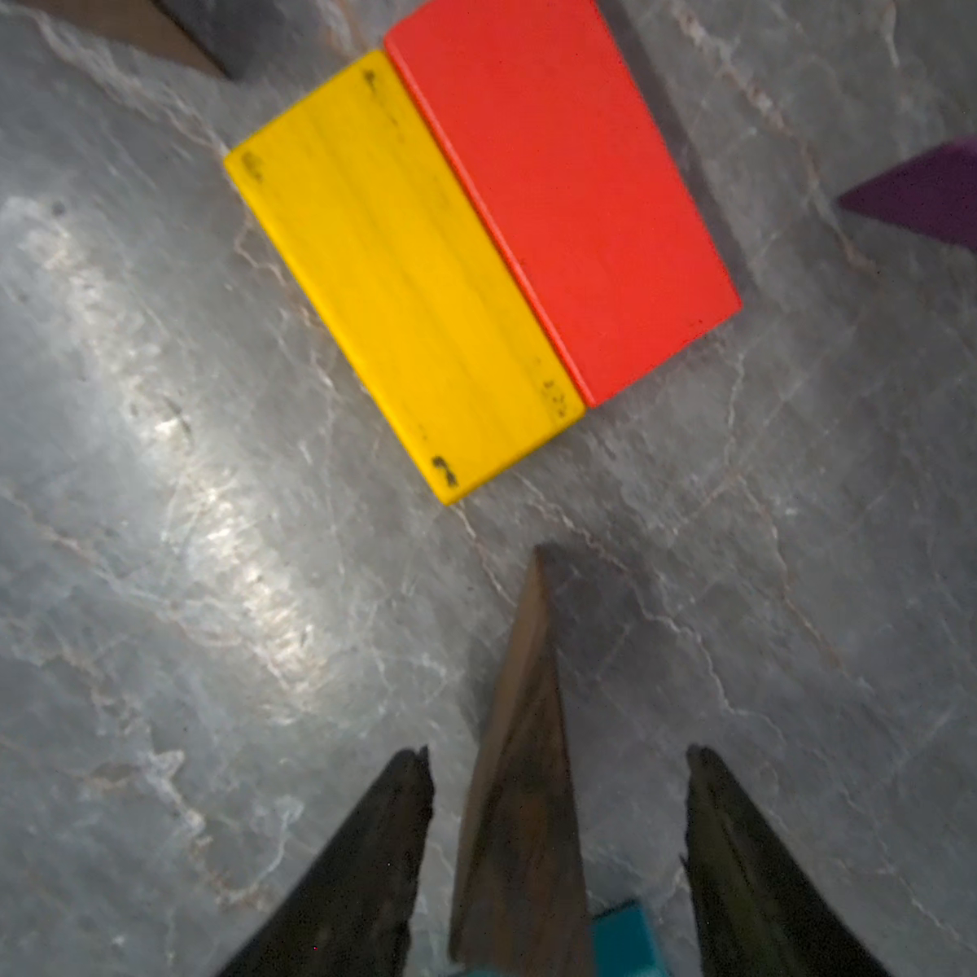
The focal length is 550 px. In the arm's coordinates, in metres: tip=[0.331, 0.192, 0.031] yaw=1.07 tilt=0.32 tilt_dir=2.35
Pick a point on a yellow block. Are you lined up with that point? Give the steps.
Yellow block: at (352, 191)
Going straight down, the gripper lands at: (539, 723)
Gap right in the image ≈ -0.031 m
Gap up in the image ≈ 0.091 m
Image right, in the arm's axes = (cos(yaw), sin(yaw)) = (cos(1.07), sin(1.07)) = (0.480, 0.877)
Image up, in the arm's axes = (-sin(yaw), cos(yaw)) = (-0.877, 0.480)
Move = gap right × image right + gap up × image up = -0.031 × (0.480, 0.877) + 0.091 × (-0.877, 0.480) = (-0.095, 0.016) m
Target = tip + move = (0.331, 0.192) + (-0.095, 0.016) = (0.236, 0.208) m
Distance to move = √((-0.095)² + 0.016²) = 0.096 m
Lined up (within 0.02 m)? 0.096 ≥ 0.02, so no
